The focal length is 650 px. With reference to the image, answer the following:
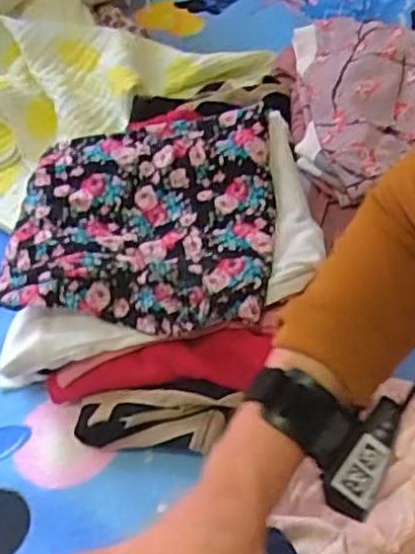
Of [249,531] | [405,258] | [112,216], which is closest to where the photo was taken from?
[249,531]

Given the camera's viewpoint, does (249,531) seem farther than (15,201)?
No

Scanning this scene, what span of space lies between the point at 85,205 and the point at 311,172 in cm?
23.8

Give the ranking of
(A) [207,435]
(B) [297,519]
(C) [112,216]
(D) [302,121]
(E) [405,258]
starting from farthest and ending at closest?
(D) [302,121] → (C) [112,216] → (A) [207,435] → (B) [297,519] → (E) [405,258]

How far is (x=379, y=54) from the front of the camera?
0.70 metres

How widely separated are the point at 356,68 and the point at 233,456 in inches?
19.06

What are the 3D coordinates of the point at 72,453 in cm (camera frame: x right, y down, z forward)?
(-11.6, 15.4, 58.9)

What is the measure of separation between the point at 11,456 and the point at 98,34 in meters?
0.57

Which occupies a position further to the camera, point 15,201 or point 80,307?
point 15,201

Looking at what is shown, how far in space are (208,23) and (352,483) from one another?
2.673 feet

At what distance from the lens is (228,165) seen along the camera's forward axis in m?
0.62

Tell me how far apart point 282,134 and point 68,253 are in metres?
0.24

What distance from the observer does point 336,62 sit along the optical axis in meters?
0.73

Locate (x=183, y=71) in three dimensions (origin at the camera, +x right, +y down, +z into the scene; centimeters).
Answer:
(-3.0, -27.1, 85.9)

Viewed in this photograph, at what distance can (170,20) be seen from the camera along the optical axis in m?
1.03

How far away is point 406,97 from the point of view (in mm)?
678

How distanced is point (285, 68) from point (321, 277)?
0.46m

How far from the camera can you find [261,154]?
0.61 m

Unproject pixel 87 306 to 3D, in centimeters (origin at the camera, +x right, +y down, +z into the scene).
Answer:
(-10.0, 2.5, 56.3)

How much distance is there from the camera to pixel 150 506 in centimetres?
54.0

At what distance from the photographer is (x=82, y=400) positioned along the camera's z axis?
59.4cm

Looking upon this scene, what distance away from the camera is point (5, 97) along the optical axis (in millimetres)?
813

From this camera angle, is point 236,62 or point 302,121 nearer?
point 302,121
